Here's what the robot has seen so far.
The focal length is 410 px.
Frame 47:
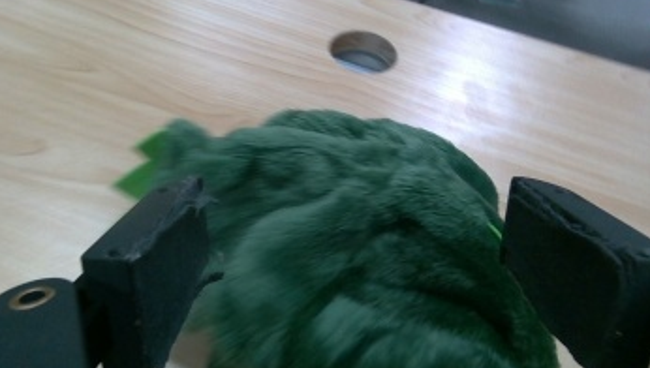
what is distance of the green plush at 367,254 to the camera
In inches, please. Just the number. 4.5
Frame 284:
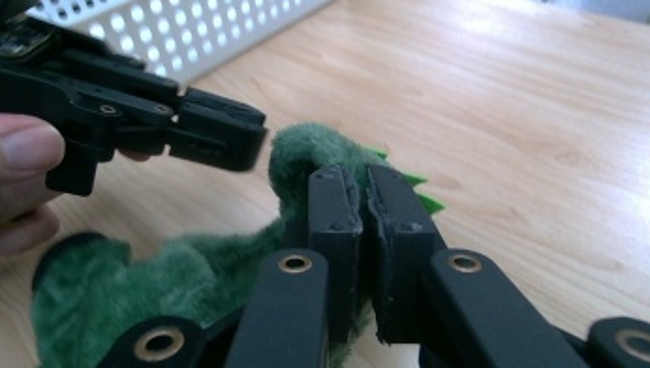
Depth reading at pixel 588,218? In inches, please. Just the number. 8.4
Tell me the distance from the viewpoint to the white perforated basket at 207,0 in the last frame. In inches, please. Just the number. 12.2
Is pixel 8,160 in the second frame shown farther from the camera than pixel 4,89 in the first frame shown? No.
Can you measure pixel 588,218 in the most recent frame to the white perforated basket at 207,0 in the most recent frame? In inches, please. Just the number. 11.6
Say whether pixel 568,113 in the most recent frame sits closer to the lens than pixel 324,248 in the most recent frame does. No.
